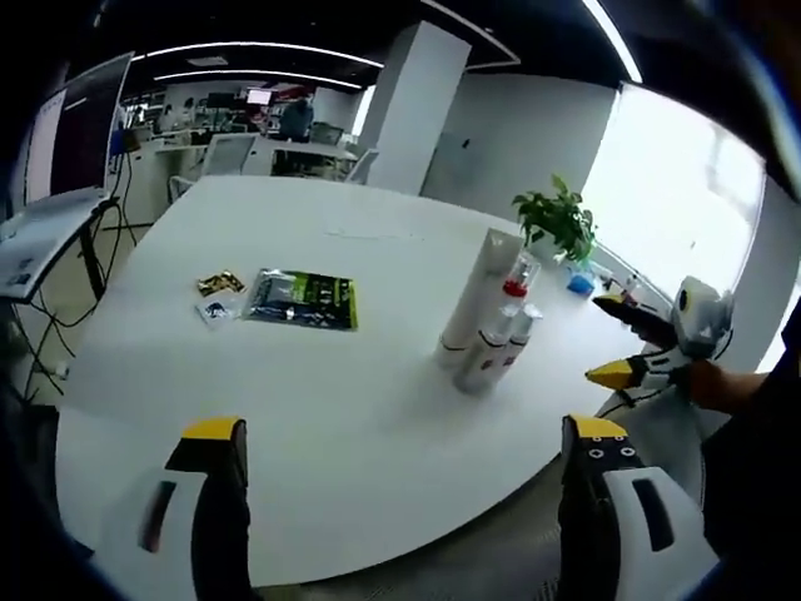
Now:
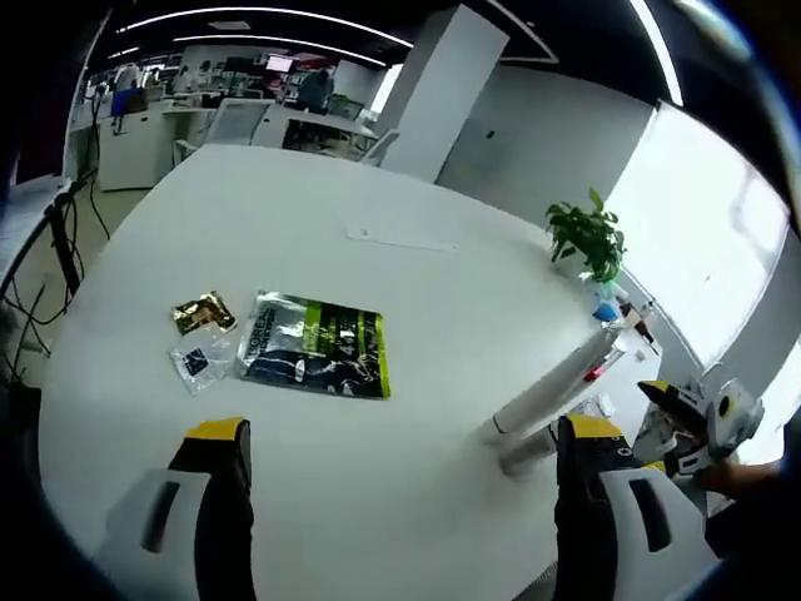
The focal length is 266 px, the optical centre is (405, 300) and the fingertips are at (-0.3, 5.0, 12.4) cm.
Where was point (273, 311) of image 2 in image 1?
[271, 280]
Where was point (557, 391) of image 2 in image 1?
[479, 298]
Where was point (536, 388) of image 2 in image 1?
[464, 301]
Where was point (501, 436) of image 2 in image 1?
[448, 353]
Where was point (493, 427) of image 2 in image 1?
[440, 345]
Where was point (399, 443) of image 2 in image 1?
[365, 357]
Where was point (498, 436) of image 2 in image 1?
[446, 353]
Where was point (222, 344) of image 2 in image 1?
[234, 301]
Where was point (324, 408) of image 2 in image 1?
[308, 335]
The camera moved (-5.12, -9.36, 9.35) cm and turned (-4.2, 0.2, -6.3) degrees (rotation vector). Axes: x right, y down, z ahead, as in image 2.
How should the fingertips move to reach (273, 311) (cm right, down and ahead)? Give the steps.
Same point in image 1: (271, 280)
Lens distortion: too large to triangulate
Estimated depth ~ 27.6 cm
Right of the camera ~ -15.1 cm
Down from the camera ~ 1.3 cm
Offset = (right, down, depth) - fingertips = (-15.1, 1.3, 27.6) - (-0.3, 5.0, 12.4) = (-14.8, -3.7, 15.2) cm
Between the fingers? no
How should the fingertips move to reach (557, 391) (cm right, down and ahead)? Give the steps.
Same point in image 1: (479, 298)
Lens distortion: too large to triangulate
Estimated depth ~ 19.1 cm
Right of the camera ~ 13.0 cm
Down from the camera ~ 7.8 cm
Offset = (right, down, depth) - fingertips = (13.0, 7.8, 19.1) - (-0.3, 5.0, 12.4) = (13.3, 2.8, 6.7) cm
Between the fingers? no
